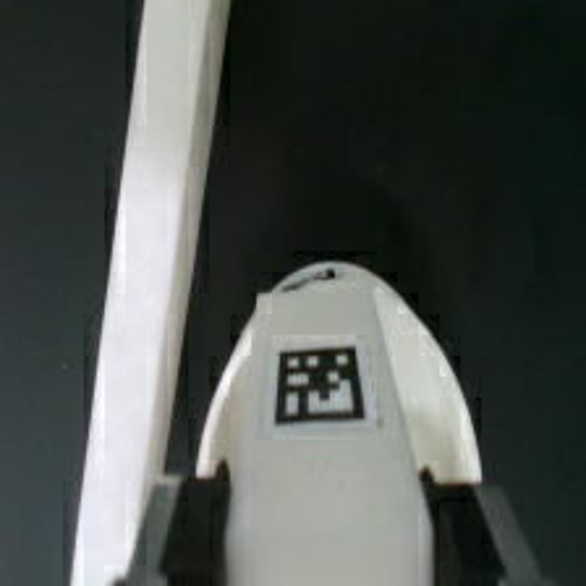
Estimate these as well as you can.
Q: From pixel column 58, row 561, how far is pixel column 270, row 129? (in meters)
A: about 0.137 m
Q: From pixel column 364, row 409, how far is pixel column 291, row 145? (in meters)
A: about 0.097 m
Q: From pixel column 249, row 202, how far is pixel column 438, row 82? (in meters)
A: about 0.079 m
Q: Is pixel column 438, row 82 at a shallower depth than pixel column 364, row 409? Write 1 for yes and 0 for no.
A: 0
